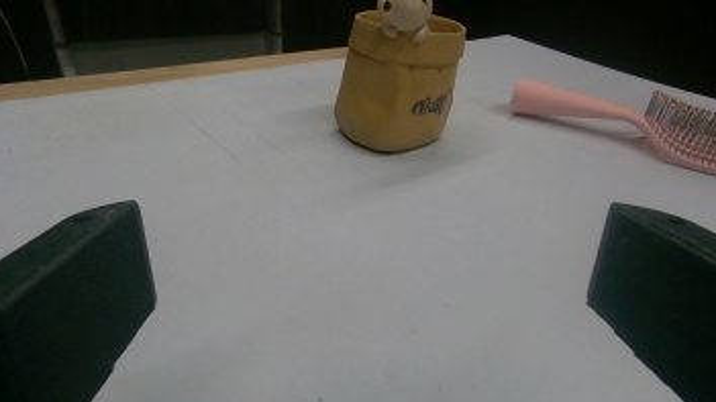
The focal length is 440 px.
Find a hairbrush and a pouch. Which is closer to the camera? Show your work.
Hairbrush: at (692, 127), depth ≈ 34.5 cm
Pouch: at (402, 82), depth ≈ 27.6 cm
Compare the depths: 27.6 < 34.5
Answer: pouch
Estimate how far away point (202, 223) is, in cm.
22.3
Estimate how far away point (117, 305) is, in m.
0.075
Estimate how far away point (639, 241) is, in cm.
8.1
